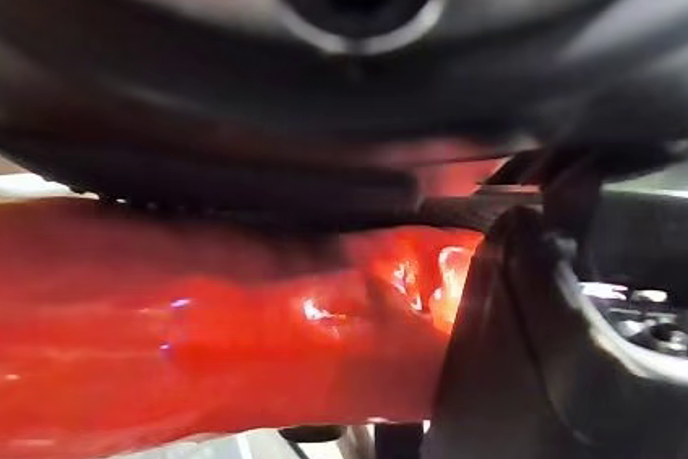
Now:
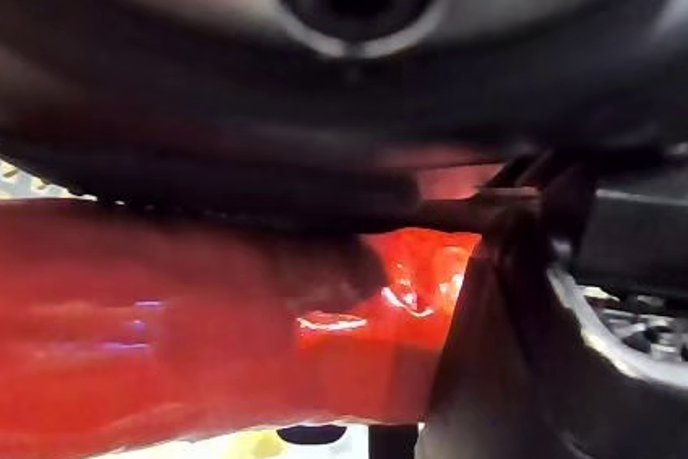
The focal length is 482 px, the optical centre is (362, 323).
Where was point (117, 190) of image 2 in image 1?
on the gripper
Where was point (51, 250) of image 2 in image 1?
on the gripper
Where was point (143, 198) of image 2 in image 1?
on the gripper
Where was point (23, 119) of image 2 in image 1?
on the gripper
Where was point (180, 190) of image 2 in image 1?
on the gripper
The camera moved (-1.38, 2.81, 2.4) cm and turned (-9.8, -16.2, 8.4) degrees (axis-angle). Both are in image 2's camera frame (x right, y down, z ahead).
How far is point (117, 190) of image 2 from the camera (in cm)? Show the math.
Match in image 1: it moves with the camera, so can't triangulate
Depth by eye ≈ 6.6 cm
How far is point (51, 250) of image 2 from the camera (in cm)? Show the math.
Match in image 1: it moves with the camera, so can't triangulate
Depth by eye ≈ 6.6 cm
